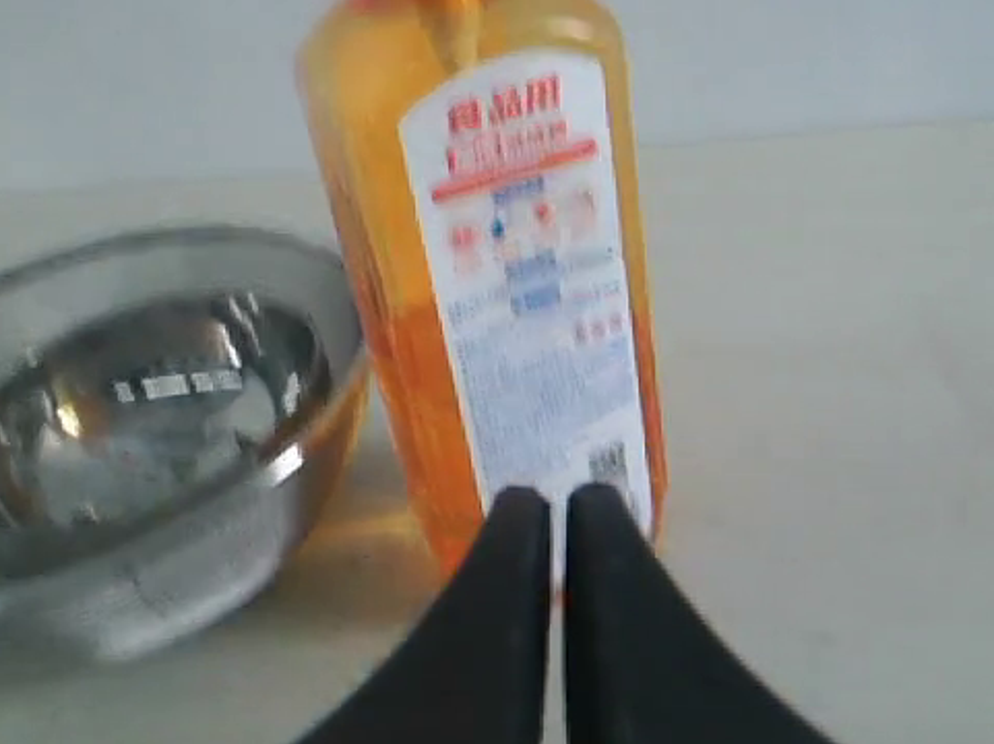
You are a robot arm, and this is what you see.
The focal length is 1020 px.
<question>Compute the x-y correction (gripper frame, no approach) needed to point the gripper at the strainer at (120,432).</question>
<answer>7.0 inches to the left, 5.1 inches down</answer>
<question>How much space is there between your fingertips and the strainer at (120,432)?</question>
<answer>approx. 13.7 inches</answer>
